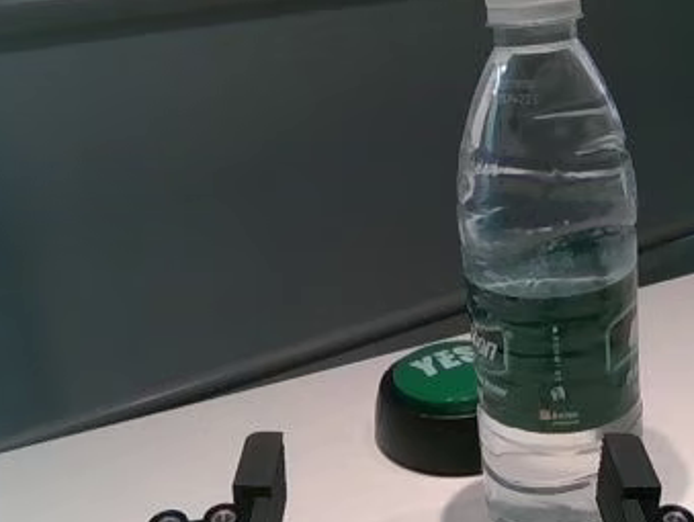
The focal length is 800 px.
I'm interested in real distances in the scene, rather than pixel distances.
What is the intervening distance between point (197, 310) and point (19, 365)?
0.195 m

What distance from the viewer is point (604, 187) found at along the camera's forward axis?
0.255 metres

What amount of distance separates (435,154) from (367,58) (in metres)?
0.151

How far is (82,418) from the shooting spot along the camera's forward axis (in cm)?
71.2

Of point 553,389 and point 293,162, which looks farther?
point 293,162

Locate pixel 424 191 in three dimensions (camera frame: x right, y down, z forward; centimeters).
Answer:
(9.9, -8.8, 100.8)

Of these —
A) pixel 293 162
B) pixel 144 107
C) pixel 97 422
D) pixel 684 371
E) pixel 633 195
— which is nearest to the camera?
pixel 633 195

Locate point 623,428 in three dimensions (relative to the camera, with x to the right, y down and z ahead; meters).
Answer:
(0.099, 0.060, 0.283)

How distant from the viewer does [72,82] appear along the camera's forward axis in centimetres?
81.9

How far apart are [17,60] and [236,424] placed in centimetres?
52.3

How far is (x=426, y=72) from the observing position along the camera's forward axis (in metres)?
0.963

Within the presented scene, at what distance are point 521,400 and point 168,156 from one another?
66.8cm

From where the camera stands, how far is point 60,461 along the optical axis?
1.403 ft

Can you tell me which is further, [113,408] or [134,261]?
[134,261]

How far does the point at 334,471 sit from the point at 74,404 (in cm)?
61.0

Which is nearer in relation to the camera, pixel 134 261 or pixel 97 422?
pixel 97 422

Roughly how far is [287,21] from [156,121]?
0.180 metres

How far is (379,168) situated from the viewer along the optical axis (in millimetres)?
976

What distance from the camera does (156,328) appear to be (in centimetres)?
92.8

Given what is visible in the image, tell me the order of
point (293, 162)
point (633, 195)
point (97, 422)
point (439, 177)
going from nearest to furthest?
1. point (633, 195)
2. point (97, 422)
3. point (293, 162)
4. point (439, 177)

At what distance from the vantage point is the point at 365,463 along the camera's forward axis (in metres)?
0.390

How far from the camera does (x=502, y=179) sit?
0.259m

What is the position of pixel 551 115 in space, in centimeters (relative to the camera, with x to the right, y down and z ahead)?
(6.5, -4.6, 25.0)
